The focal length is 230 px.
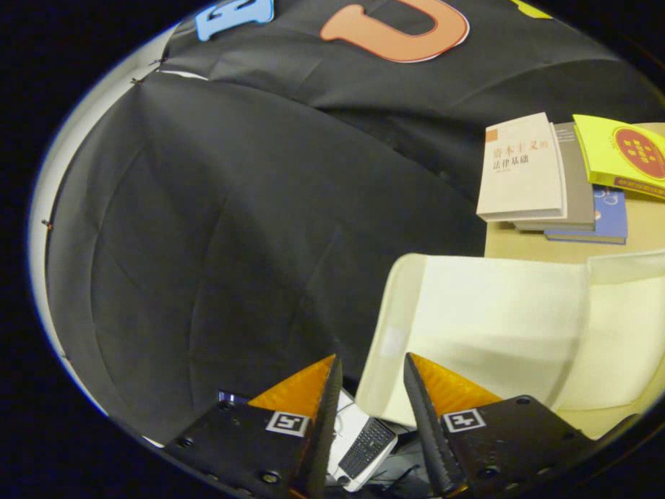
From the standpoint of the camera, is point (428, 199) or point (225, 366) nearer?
point (225, 366)

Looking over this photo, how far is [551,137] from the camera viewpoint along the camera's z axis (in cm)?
23.6

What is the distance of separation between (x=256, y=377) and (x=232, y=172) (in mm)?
695

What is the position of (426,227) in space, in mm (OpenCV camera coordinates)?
(313, -88, 740)

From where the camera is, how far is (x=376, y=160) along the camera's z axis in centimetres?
66.9

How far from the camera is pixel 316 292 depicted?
0.669 meters

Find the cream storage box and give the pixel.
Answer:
(521, 328)

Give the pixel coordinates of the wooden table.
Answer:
(651, 220)

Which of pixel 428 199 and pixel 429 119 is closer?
pixel 429 119

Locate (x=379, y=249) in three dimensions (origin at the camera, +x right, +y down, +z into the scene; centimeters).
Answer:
(14.3, 0.1, 70.9)

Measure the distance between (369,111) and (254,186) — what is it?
417mm

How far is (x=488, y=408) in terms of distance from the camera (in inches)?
1.97

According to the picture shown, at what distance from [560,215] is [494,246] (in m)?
0.242

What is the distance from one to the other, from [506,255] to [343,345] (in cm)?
58.3

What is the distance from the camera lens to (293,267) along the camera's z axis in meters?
0.644

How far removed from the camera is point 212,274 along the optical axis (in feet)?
1.878

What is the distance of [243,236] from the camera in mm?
597

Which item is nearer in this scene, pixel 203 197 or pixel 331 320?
pixel 203 197

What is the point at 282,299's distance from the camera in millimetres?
638
